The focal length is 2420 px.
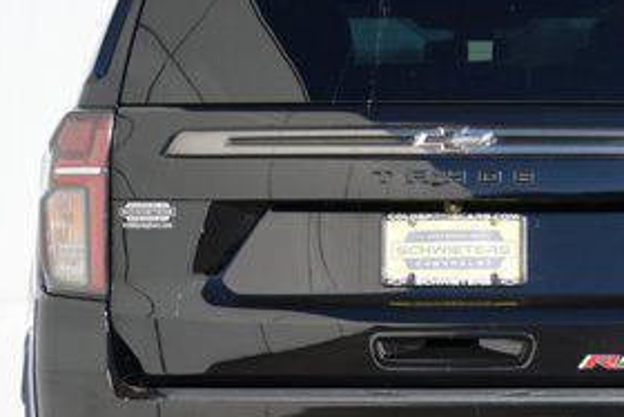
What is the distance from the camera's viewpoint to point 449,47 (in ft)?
18.7

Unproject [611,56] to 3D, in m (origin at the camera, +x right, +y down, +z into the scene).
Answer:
(0.70, -0.35, 5.65)

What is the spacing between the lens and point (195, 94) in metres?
5.65

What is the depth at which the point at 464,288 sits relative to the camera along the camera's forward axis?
18.0 ft

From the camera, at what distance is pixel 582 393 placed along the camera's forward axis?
5409mm

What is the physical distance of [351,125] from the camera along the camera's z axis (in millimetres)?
5543

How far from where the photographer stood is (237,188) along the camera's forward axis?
554cm

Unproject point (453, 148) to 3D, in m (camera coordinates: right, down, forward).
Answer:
(0.32, -0.14, 5.51)

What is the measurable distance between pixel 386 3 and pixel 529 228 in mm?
669

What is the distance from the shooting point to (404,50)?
568 cm

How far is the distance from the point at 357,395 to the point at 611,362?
58 centimetres

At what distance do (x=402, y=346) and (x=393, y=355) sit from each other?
0.09 feet

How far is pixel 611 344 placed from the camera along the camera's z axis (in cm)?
541

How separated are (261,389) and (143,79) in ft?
2.62

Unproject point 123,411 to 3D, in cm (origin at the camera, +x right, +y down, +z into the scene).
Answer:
(-43, 46, 551)

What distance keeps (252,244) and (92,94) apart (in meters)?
0.54

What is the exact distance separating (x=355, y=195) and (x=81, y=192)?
640 mm

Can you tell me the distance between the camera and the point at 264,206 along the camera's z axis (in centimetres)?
555
